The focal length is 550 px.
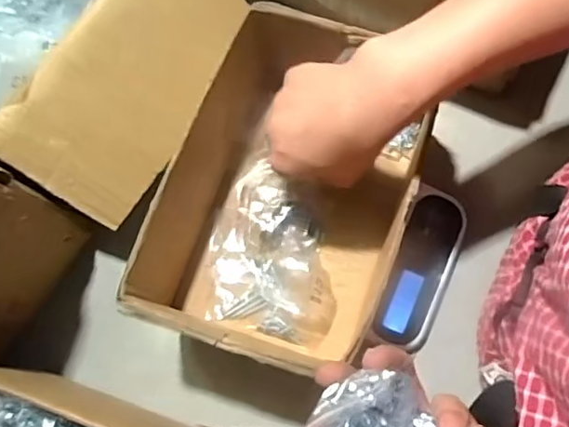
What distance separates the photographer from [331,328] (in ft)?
1.450

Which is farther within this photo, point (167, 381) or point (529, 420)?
point (167, 381)

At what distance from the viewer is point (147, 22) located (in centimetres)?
46.4

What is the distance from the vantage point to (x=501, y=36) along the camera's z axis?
0.320m

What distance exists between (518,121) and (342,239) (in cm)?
20.9

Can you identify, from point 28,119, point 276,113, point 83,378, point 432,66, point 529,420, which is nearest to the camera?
point 529,420

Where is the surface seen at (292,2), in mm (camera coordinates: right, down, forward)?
(10, -218, 570)

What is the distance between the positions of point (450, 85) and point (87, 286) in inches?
14.60

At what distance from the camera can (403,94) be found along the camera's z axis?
12.90 inches

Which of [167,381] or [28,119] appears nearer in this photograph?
[28,119]

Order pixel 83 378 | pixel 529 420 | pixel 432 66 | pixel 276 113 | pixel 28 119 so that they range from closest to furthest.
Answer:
1. pixel 529 420
2. pixel 432 66
3. pixel 276 113
4. pixel 28 119
5. pixel 83 378

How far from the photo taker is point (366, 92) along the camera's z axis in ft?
1.100

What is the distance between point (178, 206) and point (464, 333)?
10.16 inches

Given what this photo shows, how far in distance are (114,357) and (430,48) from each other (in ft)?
1.236

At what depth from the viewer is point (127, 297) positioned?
38.5cm

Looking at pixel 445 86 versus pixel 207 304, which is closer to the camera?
pixel 445 86

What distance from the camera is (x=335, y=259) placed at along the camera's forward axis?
0.458 m

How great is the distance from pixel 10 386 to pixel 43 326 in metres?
0.128

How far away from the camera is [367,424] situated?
0.272m

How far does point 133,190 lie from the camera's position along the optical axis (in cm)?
47.1

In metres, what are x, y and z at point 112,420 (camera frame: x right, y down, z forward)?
(-0.111, 0.136, 0.375)

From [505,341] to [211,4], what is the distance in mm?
368

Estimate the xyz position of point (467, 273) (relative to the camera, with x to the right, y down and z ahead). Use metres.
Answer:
(0.161, 0.052, 0.468)
